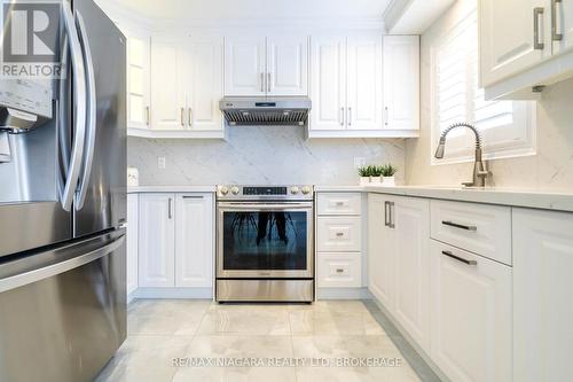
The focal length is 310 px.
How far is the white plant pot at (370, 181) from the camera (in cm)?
284.6
